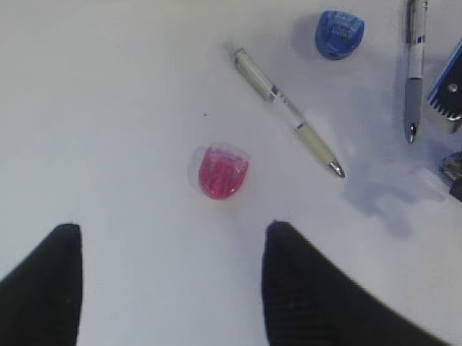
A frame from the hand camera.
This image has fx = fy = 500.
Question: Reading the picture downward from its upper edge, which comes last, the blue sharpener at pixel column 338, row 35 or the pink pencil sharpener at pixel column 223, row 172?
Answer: The pink pencil sharpener.

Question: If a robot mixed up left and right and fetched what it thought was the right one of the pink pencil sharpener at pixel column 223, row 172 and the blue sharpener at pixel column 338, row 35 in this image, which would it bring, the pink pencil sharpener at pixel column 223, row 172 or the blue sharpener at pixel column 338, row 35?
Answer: The pink pencil sharpener.

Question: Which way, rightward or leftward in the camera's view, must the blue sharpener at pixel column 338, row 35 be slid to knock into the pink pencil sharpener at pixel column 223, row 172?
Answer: Leftward.

